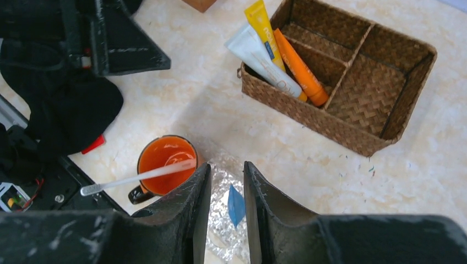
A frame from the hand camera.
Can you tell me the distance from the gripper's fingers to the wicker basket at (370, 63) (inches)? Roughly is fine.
17
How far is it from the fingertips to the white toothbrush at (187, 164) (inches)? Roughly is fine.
10
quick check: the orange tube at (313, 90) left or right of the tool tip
right
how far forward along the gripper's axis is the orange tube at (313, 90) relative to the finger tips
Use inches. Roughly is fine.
9
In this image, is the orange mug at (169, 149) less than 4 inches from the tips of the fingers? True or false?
false
